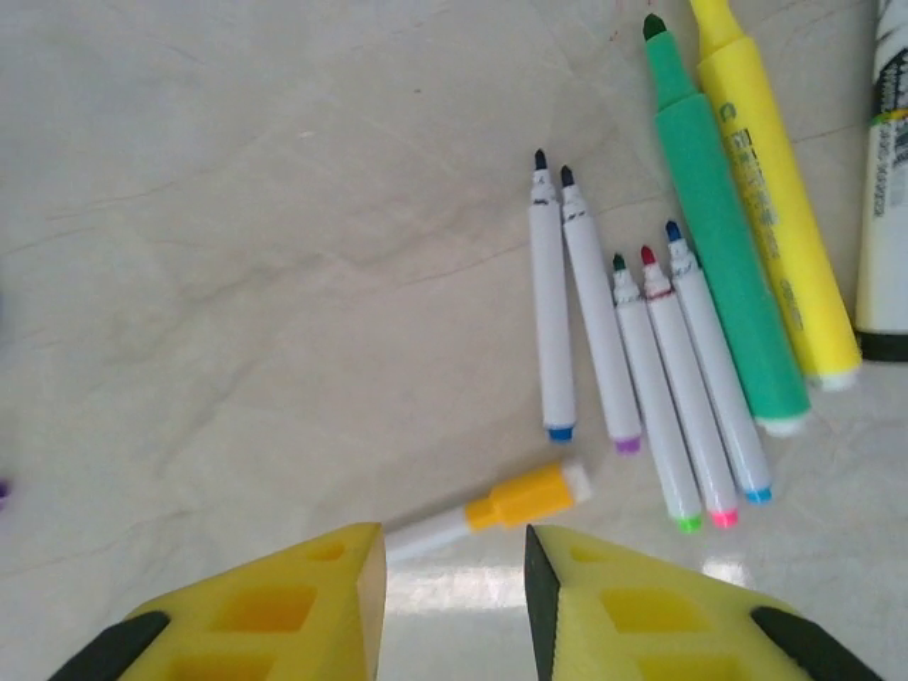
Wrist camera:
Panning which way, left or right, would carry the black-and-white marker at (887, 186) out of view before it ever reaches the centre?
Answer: left
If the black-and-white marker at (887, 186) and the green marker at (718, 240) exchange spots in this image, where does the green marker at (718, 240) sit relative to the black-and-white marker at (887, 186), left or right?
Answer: right
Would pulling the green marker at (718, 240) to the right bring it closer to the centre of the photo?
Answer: no
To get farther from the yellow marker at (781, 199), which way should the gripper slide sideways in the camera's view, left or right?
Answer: left
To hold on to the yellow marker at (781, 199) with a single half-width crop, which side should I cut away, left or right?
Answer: left
